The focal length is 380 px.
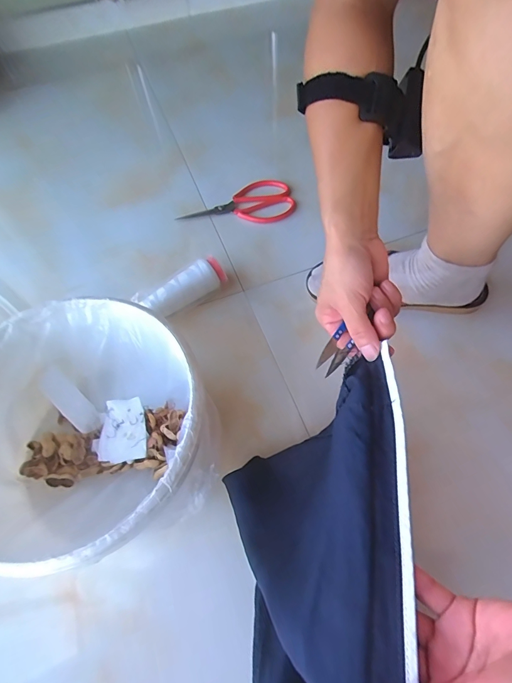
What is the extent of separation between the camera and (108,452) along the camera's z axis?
1.268ft

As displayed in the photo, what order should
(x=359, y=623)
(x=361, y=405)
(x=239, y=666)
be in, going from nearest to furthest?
(x=359, y=623) → (x=361, y=405) → (x=239, y=666)

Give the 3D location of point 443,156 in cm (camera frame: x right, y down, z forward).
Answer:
(15.2, -14.9, 30.4)

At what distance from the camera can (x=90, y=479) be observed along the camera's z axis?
1.278 ft

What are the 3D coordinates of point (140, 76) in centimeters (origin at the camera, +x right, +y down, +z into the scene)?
(-29.5, -67.4, 95.9)

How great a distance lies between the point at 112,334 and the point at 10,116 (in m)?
0.607

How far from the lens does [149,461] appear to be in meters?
0.392

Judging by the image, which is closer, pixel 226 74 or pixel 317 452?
pixel 317 452

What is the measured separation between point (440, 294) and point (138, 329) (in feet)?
1.143

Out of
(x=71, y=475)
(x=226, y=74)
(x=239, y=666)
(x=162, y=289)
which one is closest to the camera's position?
(x=239, y=666)

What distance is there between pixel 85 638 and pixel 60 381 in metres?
0.248

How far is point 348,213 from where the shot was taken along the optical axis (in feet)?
1.075

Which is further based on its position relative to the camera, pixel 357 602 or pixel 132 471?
pixel 132 471

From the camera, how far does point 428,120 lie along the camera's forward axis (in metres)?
0.292

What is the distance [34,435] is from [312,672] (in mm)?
363

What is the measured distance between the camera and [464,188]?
319mm

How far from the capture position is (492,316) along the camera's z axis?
1.662 feet

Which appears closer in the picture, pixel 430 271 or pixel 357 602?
pixel 357 602

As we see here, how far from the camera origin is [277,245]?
574mm

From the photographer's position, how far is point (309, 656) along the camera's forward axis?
0.778 feet

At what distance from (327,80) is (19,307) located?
847 mm

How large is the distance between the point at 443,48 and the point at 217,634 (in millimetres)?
499

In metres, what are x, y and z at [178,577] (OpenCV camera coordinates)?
(-0.077, 0.233, 0.373)
